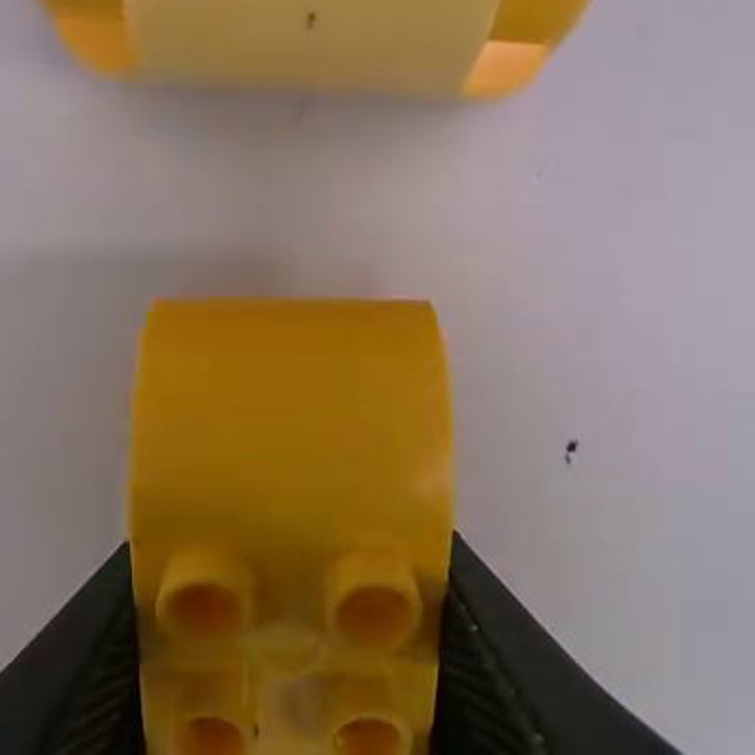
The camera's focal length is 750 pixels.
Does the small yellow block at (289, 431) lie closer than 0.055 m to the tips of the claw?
yes
